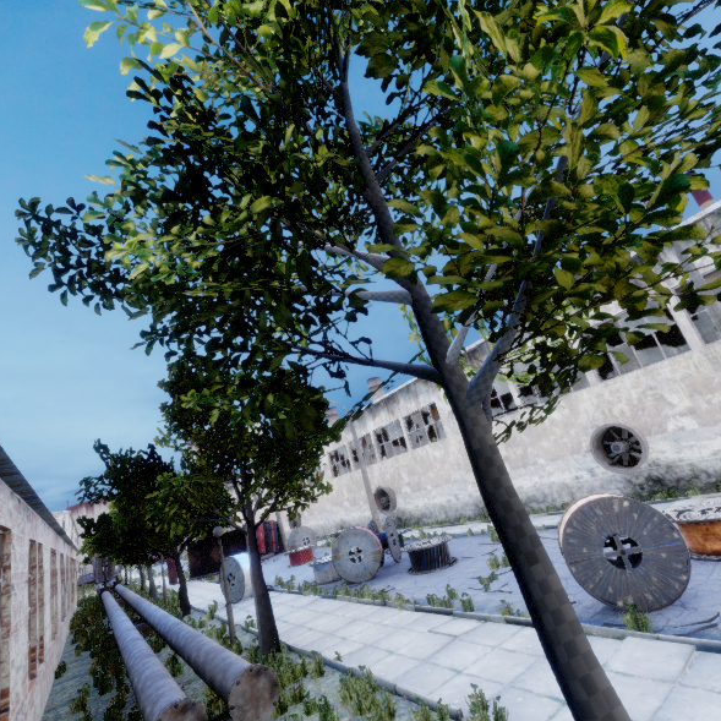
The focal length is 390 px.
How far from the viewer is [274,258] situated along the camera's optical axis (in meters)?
3.90

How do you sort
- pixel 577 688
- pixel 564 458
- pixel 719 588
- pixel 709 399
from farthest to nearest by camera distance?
pixel 564 458, pixel 709 399, pixel 719 588, pixel 577 688

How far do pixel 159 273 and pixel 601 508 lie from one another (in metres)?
8.83

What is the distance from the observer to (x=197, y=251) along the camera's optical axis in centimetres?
348

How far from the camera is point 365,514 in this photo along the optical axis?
33980 mm

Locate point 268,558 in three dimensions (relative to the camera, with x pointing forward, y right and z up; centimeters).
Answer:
(3444, -829, -1783)

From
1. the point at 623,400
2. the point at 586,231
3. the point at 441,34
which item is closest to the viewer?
the point at 586,231

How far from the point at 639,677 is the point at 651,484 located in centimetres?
1443

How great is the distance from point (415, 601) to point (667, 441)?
515 inches

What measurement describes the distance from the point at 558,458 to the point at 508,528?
65.0 ft

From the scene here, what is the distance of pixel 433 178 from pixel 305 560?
27.2 m

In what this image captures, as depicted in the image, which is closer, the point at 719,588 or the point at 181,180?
the point at 181,180

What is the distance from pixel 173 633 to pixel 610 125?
1276 centimetres

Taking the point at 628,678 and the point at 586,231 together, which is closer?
the point at 586,231

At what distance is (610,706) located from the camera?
2.71m

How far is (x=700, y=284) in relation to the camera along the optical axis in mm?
12235

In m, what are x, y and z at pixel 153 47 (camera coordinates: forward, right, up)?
(3.06, -1.62, 2.43)

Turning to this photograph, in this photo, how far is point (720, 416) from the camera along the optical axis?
15.3 meters

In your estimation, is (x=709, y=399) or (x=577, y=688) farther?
(x=709, y=399)

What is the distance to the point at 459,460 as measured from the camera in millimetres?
25495

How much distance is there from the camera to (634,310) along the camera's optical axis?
311 cm

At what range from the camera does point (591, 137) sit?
80.8 inches

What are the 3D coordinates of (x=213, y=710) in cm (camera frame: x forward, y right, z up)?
(705, -275, -653)
